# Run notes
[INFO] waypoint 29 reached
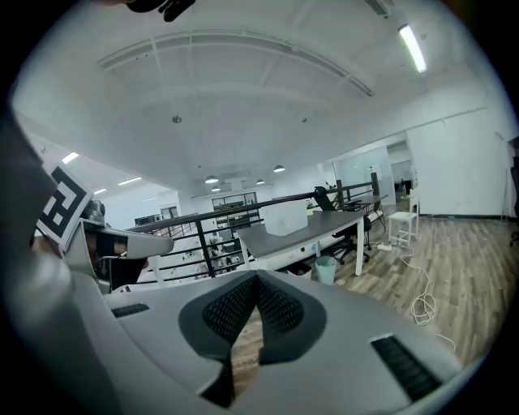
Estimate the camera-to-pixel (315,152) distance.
Roughly 4.43 m from the viewpoint.

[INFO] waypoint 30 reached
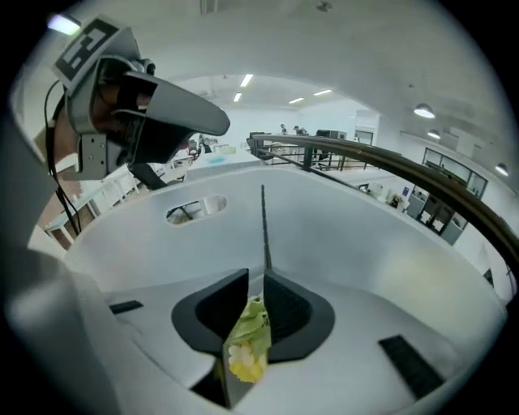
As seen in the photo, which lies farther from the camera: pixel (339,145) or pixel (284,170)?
It's pixel (339,145).

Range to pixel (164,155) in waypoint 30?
0.12 m.

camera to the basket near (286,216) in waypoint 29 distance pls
It's roughly 0.90 m from the lens.

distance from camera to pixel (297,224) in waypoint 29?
That's 0.96 m.

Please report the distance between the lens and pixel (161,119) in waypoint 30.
Pixel (161,119) in waypoint 30 sits about 0.07 m away.

